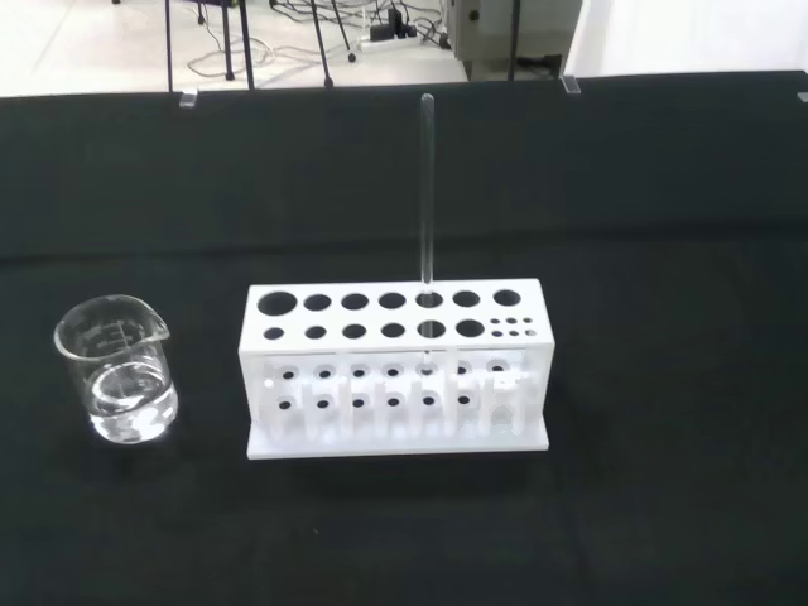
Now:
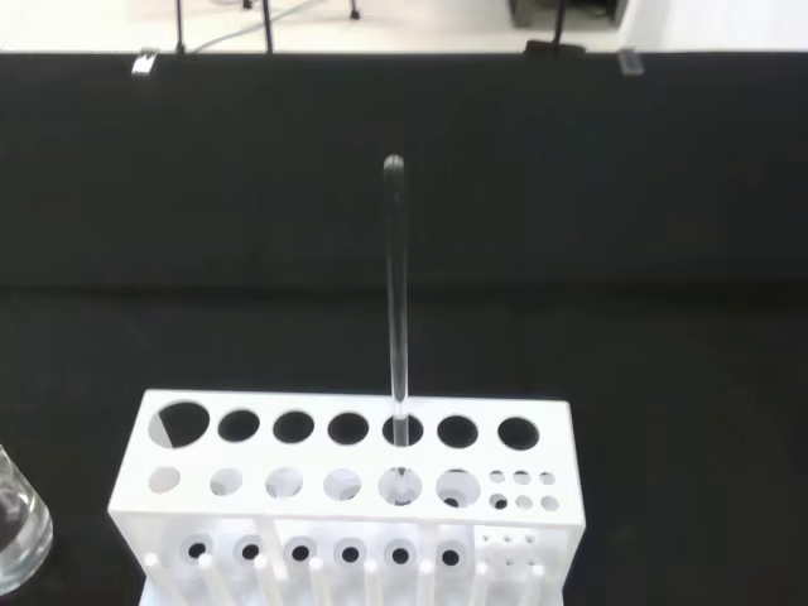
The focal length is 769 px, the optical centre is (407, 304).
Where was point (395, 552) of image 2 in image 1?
[425, 399]
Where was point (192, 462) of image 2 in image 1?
[290, 323]
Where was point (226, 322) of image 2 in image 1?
[282, 269]
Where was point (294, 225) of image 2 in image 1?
[324, 204]
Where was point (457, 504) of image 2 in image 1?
[466, 369]
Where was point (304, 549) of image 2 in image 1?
[361, 401]
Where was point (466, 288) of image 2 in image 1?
[459, 240]
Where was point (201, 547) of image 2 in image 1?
[287, 403]
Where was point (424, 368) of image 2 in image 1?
hidden
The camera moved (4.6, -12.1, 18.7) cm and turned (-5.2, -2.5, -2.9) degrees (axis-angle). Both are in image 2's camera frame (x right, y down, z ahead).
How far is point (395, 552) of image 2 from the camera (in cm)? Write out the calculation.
Match in image 1: (425, 399)
Lens distortion: small
With the camera's turn undone = (425, 399) rotated by (5.2, 2.5, 2.9) degrees = (455, 330)
Parallax in y = 330 - 552 = -222 px
Pixels from centre = 330 - 304 = 26 px
Depth = (focal length * move down - pixels from centre * move ahead) / parallax = (769 * (-12.1) - 26 * 18.7) / (-222) = (-9304.9 - 486.2) / (-222) = -9791.1 / (-222) = 44.1 cm
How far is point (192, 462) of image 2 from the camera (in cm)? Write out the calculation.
Match in image 1: (290, 323)
Lens distortion: small
With the camera's turn undone = (290, 323) rotated by (5.2, 2.5, 2.9) degrees = (325, 248)
Parallax in y = 248 - 462 = -214 px
Pixels from centre = 248 - 304 = -56 px
Depth = (focal length * move down - pixels from centre * move ahead) / parallax = (769 * (-12.1) - (-56) * 18.7) / (-214) = (-9304.9 - (-1047.2)) / (-214) = -8257.7 / (-214) = 38.6 cm
